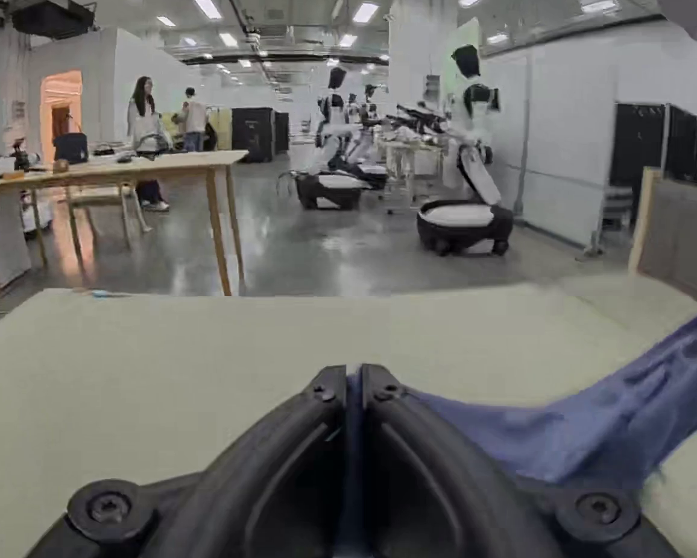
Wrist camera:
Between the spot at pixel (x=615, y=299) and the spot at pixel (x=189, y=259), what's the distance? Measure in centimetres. about 247.4 cm
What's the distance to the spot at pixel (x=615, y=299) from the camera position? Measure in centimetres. about 80.2 cm
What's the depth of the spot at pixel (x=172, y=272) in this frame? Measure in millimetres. about 2126 mm
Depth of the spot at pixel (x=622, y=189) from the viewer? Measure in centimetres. about 297.7 cm
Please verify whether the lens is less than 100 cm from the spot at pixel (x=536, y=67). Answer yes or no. no
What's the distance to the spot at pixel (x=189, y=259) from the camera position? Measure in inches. about 91.9 in
